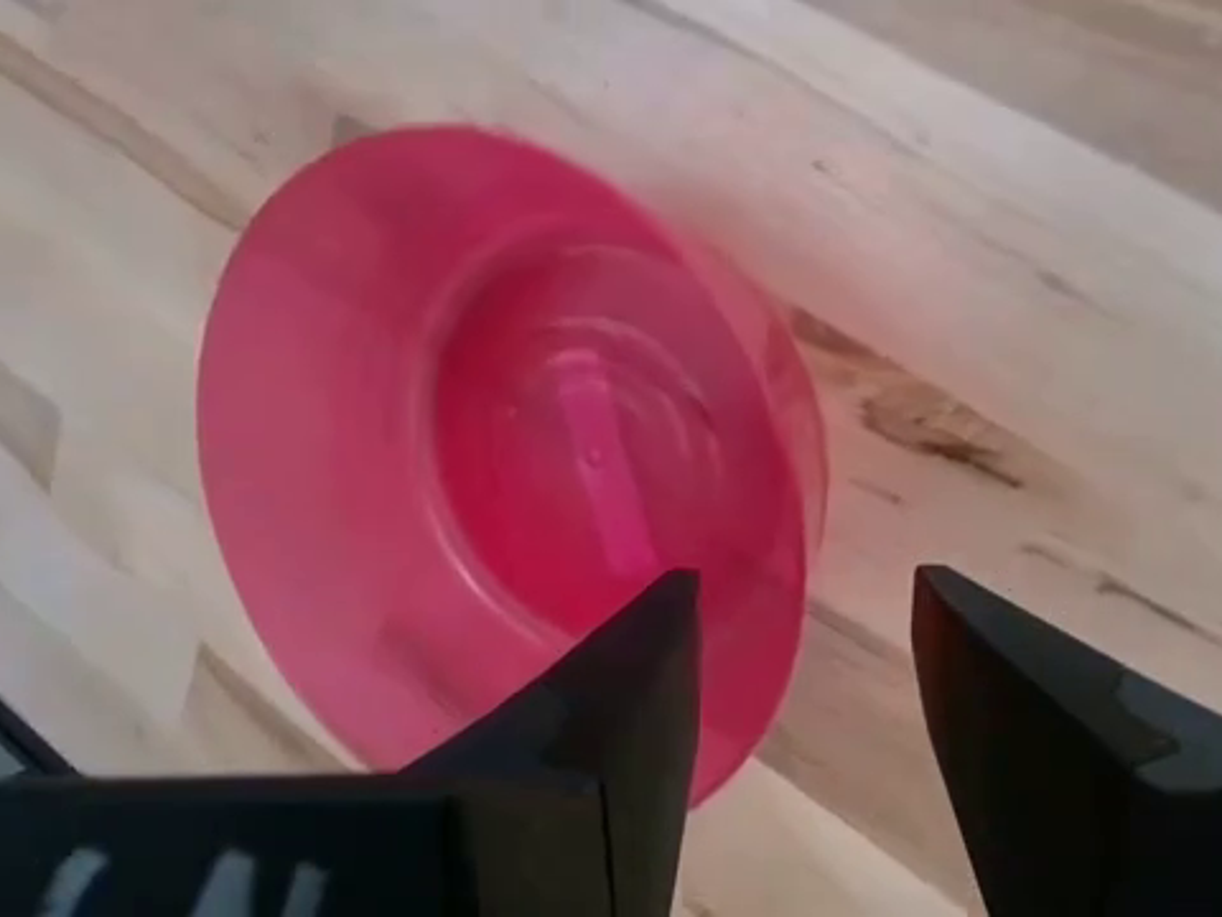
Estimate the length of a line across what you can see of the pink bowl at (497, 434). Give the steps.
Real size ≈ 11.7 cm
Edge pixels: (197, 420), (824, 495)
Size in pixels = √((824 - 197)² + (495 - 420)²) = 631 px
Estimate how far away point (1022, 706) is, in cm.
7.3
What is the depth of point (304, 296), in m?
0.15
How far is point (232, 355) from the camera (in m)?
0.15
